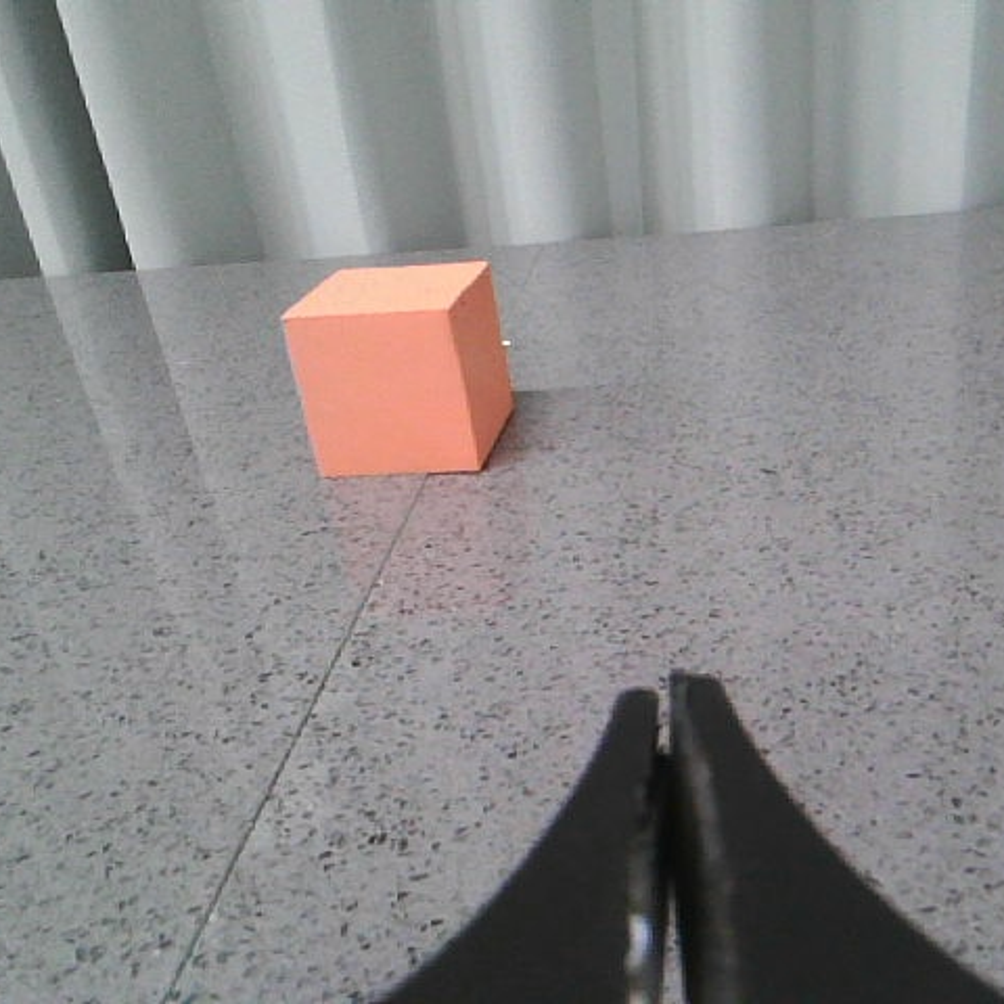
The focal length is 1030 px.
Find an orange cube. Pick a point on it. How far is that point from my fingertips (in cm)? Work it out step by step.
Where the fingertips would meet: pixel (678, 760), depth ≈ 11.7 cm
Orange cube: pixel (400, 369), depth ≈ 36.3 cm
Ahead = object depth - fingertip depth = 36.3 - 11.7 = 24.6 cm
Right of the fingertips ≈ -9.2 cm
Down from the fingertips ≈ -7.0 cm
Total distance = sqrt(ahead^2 + right^2 + down^2) = sqrt(24.6^2 + (-9.2)^2 + (-7.0)^2) = 27.2 cm
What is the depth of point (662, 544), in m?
0.321
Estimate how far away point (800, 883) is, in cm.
7.5
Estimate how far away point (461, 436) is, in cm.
37.4
